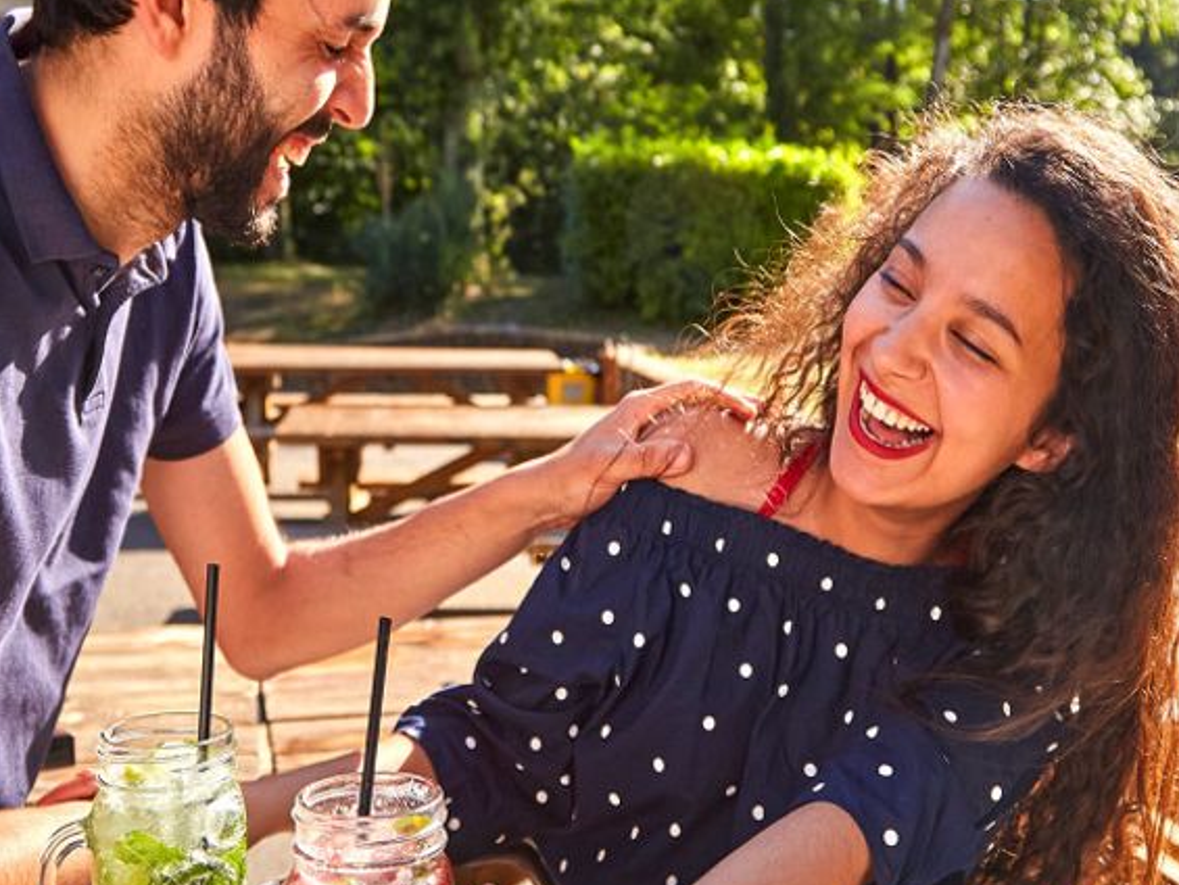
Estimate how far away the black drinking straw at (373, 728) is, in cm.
114.2
